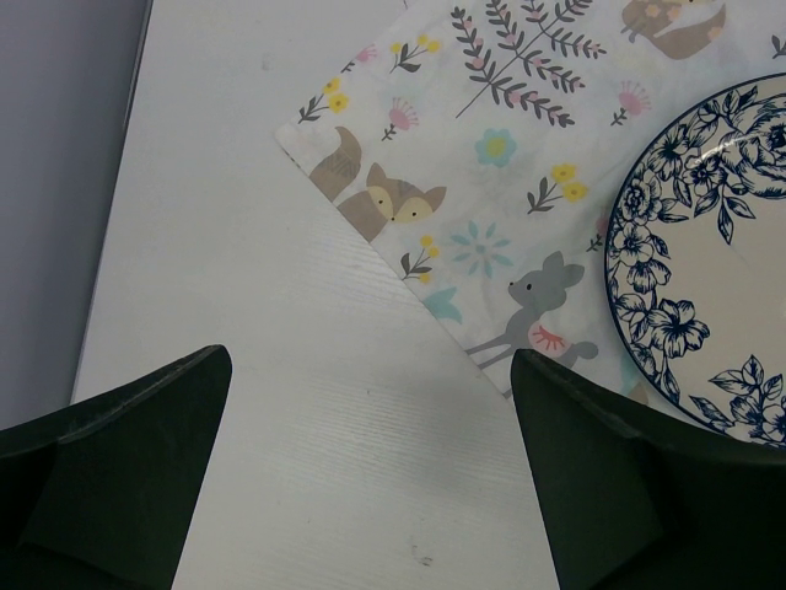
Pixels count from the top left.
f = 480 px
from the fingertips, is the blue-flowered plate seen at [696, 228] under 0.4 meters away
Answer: yep
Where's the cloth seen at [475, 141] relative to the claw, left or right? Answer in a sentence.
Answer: Measured against the claw, the cloth seen at [475, 141] lies right.
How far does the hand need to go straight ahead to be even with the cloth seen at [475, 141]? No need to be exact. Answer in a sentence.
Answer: For the fingertips to be even with the cloth seen at [475, 141], the arm must advance 0.20 meters.
